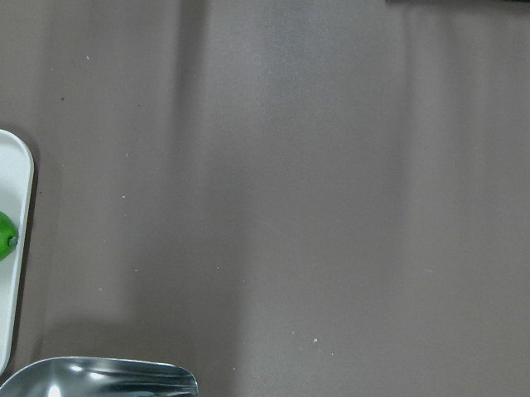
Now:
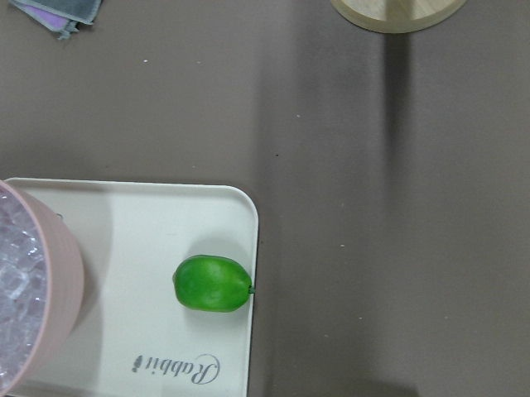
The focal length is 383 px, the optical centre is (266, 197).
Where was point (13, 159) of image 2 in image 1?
out of view
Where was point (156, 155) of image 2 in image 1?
out of view
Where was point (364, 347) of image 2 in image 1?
[138, 300]
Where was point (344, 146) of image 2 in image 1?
[134, 93]
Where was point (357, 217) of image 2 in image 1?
[141, 168]
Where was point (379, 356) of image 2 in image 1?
[152, 309]
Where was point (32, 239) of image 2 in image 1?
out of view
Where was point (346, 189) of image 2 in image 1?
[132, 138]
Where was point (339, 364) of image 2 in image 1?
[111, 317]
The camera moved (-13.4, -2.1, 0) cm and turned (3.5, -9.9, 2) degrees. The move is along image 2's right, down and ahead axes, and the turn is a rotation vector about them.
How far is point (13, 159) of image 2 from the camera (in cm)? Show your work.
Same point in image 1: out of view, so can't triangulate
Estimated depth ≈ 43.8 cm
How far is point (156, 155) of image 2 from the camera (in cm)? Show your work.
Same point in image 1: out of view, so can't triangulate
Estimated depth ≈ 40.2 cm
